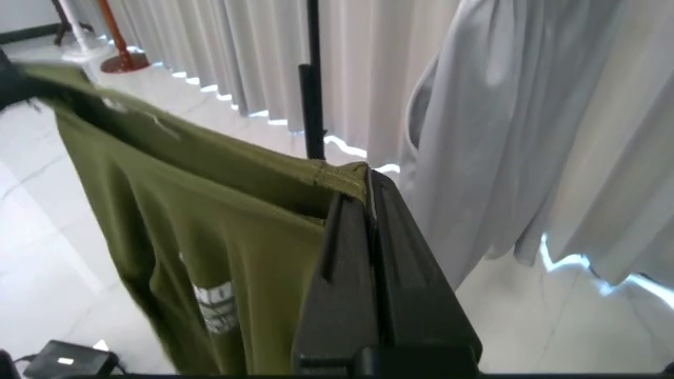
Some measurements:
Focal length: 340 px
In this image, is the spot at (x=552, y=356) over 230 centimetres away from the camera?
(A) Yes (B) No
B
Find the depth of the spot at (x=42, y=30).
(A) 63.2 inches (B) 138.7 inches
B
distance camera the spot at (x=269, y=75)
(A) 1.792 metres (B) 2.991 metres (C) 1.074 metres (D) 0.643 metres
A
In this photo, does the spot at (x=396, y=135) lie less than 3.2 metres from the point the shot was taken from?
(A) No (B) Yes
B
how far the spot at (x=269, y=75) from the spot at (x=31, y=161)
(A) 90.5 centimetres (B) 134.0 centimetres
B
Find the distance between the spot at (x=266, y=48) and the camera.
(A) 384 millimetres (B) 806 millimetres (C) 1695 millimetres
C
